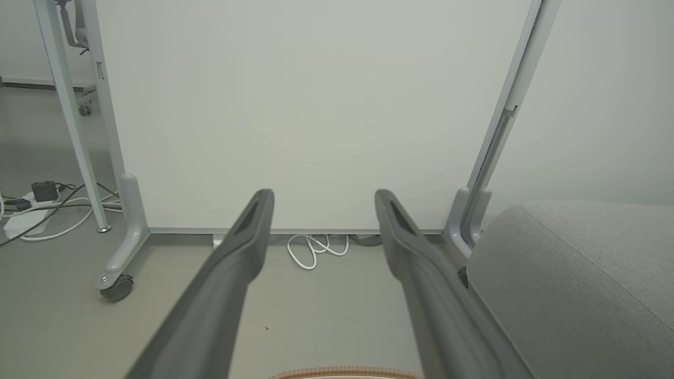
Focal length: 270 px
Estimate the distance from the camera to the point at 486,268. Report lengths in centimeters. 60.2cm
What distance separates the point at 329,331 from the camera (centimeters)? 62.5cm
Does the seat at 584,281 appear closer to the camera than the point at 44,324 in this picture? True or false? true
